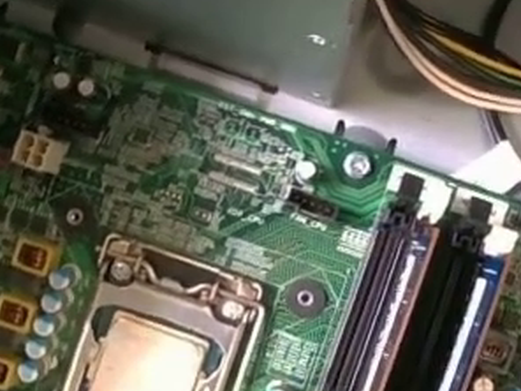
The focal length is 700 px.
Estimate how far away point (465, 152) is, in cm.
22.2
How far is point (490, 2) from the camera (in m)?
0.22
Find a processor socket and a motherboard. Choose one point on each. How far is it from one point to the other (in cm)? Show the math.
Processor socket: at (164, 353), depth ≈ 20.9 cm
Motherboard: at (117, 284), depth ≈ 21.2 cm
Difference in the image plane ≈ 2.5 cm
Depth difference = 21.2 − 20.9 = 0.3 cm
Total distance = √(difference in the image plane² + depth difference²) = √(2.5² + 0.3²) = 2.5 cm
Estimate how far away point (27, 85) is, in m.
0.21
